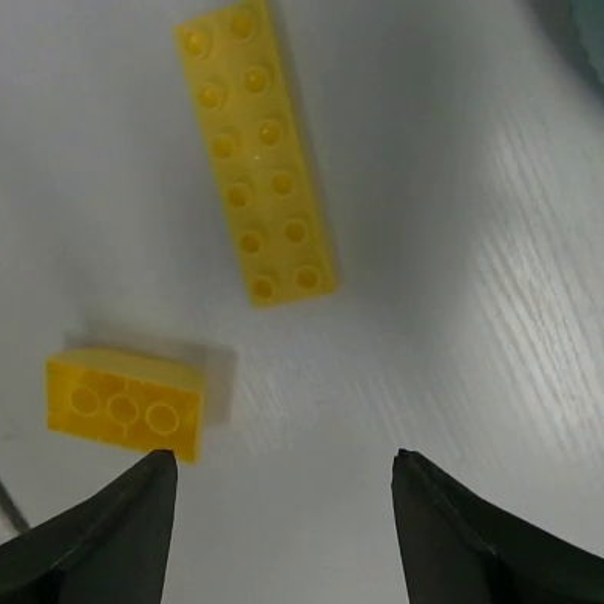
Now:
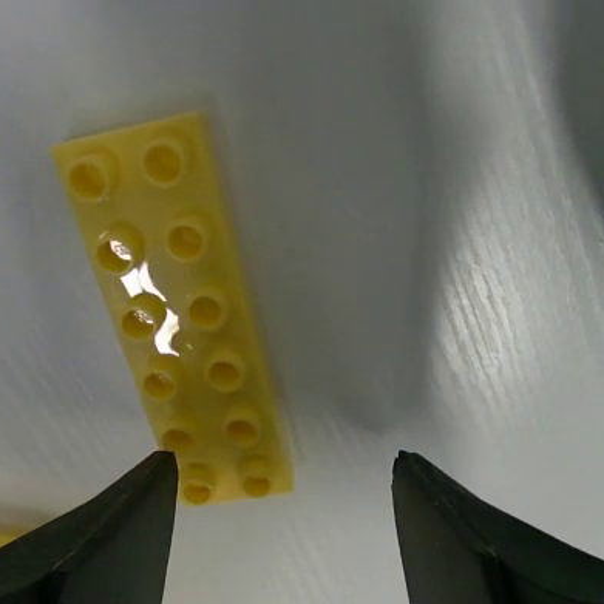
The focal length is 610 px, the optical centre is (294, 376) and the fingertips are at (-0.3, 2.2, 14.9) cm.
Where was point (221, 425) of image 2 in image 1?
[281, 230]
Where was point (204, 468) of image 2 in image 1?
[269, 269]
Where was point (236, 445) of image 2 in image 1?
[293, 246]
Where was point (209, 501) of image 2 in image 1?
[270, 296]
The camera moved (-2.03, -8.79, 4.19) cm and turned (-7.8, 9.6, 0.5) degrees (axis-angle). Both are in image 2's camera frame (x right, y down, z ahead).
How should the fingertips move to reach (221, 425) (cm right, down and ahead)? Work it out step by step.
Match in image 1: (281, 230)
Lens distortion: small
Corrected for the turn = (281, 230) rotated by (7.8, -9.6, -0.5) degrees = (173, 135)
Disparity in y = 135 - 425 = -290 px
Pixels from centre = 135 - 376 = -241 px
Depth = (focal length * move down - pixels from centre * move ahead) / disparity = (610 * (-8.79) - (-241) * 4.19) / (-290) = (-5361.9 - (-1009.79)) / (-290) = -4352.11 / (-290) = 15.0 cm
Right of the camera = (x - centre x) * depth / focal length = (221 - 294) * 15.0 / 610 = -1.8 cm
Down from the camera = (y - centre y) * depth / focal length = (425 - 376) * 15.0 / 610 = 1.2 cm
Offset = (right, down, depth) - fingertips = (-1.8, 1.2, 15.0) - (-0.3, 2.2, 14.9) = (-1.5, -1.0, 0.1) cm
Between the fingers? maybe
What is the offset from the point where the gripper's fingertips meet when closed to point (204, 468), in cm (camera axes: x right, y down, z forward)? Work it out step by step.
Match in image 1: (269, 269)
Lens distortion: small
Corrected for the turn = (269, 269) rotated by (7.8, -9.6, -0.5) degrees = (161, 178)
Disparity in y = 178 - 468 = -290 px
Pixels from centre = 178 - 376 = -198 px
Depth = (focal length * move down - pixels from centre * move ahead) / disparity = (610 * (-8.79) - (-198) * 4.19) / (-290) = (-5361.9 - (-829.62)) / (-290) = -4532.28 / (-290) = 15.6 cm
Right of the camera = (x - centre x) * depth / focal length = (204 - 294) * 15.6 / 610 = -2.3 cm
Down from the camera = (y - centre y) * depth / focal length = (468 - 376) * 15.6 / 610 = 2.4 cm
Offset = (right, down, depth) - fingertips = (-2.3, 2.4, 15.6) - (-0.3, 2.2, 14.9) = (-2.0, 0.2, 0.7) cm
Between the fingers? maybe
